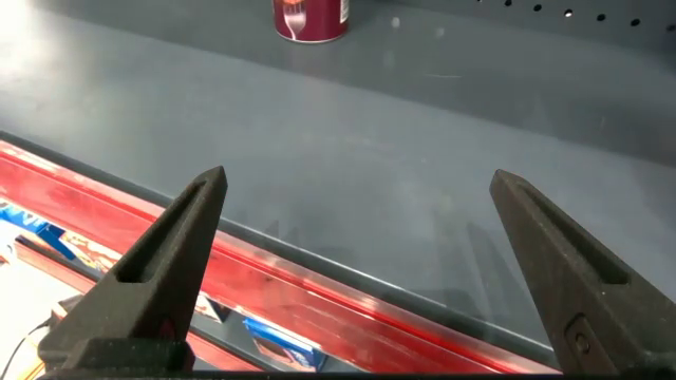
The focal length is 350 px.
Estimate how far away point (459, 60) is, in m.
0.268
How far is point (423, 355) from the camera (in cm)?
15.0
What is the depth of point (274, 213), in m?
0.180
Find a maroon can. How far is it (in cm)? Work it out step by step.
Position in the image: (310, 18)
Edge pixels: (274, 21), (345, 21)
Span in the image = 345 - 274 = 71 px
True span ≈ 6.0 cm
Depth = focal length · true span / span in the image = 350 · 6.0 / 71 = 29.6 cm
